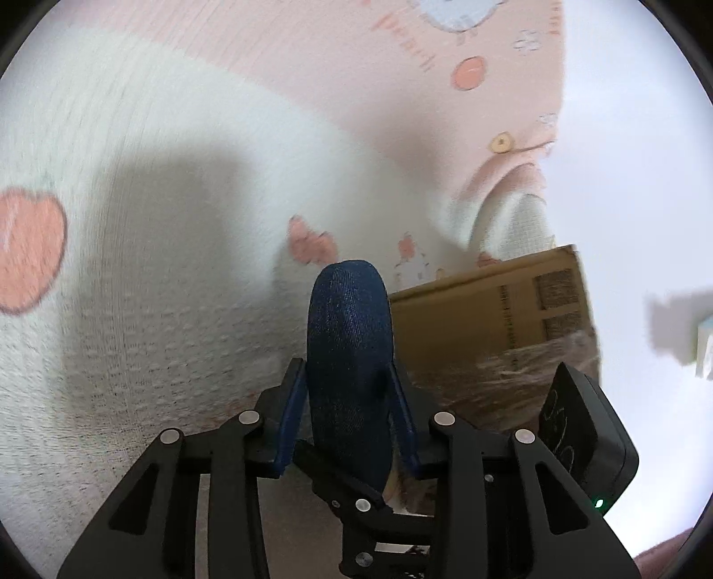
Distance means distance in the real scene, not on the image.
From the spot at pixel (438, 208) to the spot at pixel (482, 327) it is 321 mm.
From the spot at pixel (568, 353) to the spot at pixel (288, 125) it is 299 mm.
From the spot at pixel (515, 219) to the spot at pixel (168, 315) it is 558 mm.
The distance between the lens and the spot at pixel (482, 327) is 213 mm.
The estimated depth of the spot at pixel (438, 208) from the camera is 468 mm.
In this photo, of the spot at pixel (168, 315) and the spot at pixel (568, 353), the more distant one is the spot at pixel (568, 353).
